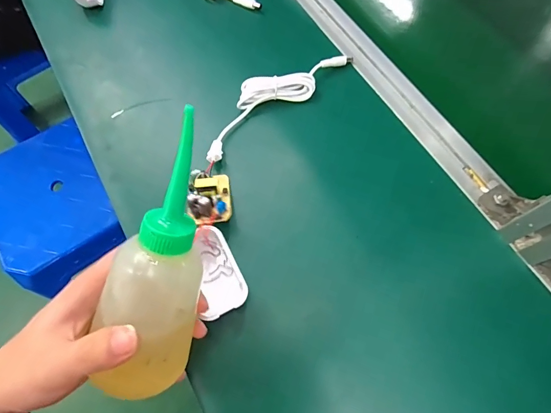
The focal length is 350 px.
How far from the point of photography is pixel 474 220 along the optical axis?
327 millimetres

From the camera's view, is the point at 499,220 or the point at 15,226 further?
the point at 15,226

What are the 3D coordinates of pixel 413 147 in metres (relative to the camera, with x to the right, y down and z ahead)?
(0.141, -0.060, 0.358)

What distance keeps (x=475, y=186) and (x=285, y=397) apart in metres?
0.263

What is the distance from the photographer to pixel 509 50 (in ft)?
1.451

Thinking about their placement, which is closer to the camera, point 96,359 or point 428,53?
point 96,359

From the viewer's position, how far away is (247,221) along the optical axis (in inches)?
13.33

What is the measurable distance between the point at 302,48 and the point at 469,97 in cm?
24.7

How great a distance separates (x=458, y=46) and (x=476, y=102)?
0.080 m

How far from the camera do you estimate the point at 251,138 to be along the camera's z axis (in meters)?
0.363

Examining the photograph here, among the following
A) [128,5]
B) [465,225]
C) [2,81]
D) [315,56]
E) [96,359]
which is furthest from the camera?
[2,81]

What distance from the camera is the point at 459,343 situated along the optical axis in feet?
1.030

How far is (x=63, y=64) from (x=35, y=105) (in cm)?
117.0

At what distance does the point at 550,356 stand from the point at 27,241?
0.817 m

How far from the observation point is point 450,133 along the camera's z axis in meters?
0.365

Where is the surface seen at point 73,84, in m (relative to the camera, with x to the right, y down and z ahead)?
(-0.226, -0.137, 0.397)

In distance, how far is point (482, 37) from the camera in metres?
0.456

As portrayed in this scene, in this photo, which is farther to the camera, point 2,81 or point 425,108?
point 2,81

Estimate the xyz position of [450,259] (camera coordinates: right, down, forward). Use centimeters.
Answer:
(16.5, 5.0, 32.9)

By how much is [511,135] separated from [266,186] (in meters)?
0.339

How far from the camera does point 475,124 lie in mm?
484

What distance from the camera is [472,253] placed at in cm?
32.4

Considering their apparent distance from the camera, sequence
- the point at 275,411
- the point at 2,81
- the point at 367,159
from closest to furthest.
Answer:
the point at 275,411 → the point at 367,159 → the point at 2,81
